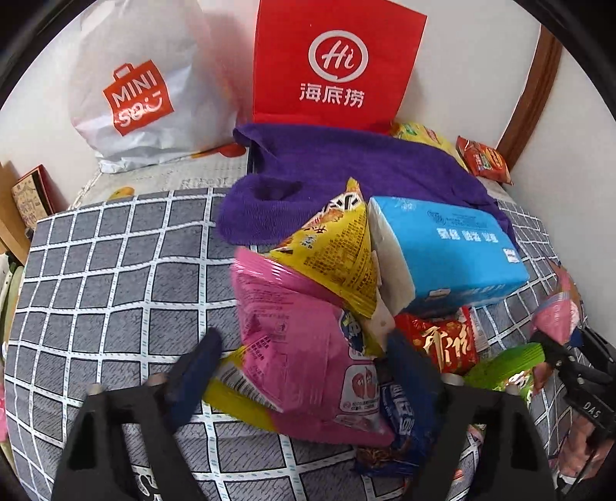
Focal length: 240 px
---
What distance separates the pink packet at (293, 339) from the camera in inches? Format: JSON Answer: {"result_in": 3.5}
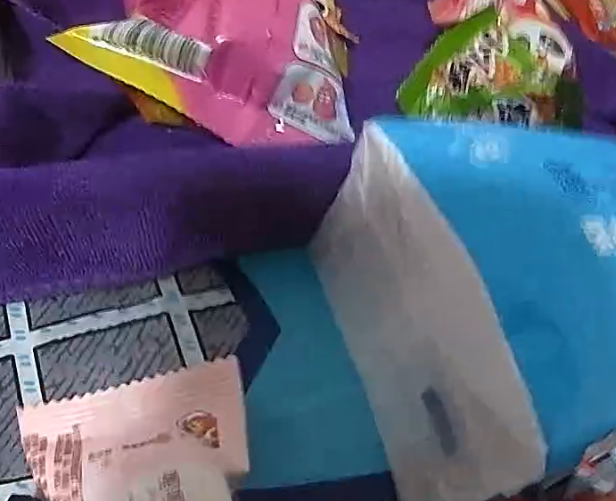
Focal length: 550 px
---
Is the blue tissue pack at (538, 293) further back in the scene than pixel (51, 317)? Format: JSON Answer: {"result": false}
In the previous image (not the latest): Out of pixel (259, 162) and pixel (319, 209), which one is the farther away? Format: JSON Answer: {"result": "pixel (259, 162)"}
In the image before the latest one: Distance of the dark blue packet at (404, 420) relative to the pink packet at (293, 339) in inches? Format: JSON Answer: {"result_in": 3.0}
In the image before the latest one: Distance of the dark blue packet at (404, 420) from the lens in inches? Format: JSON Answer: {"result_in": 3.8}
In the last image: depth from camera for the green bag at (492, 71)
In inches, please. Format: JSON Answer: {"result_in": 8.2}
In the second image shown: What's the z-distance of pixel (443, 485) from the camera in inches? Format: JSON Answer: {"result_in": 4.3}
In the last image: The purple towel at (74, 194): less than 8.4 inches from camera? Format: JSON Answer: {"result": true}
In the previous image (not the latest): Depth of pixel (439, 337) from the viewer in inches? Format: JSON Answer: {"result_in": 4.7}
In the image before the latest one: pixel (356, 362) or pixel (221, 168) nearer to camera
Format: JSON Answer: {"result": "pixel (356, 362)"}
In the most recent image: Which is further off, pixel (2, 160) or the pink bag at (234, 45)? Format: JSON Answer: {"result": "pink bag at (234, 45)"}
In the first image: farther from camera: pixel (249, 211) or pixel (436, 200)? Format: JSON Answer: {"result": "pixel (436, 200)"}
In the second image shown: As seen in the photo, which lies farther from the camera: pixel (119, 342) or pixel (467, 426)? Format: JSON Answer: {"result": "pixel (119, 342)"}
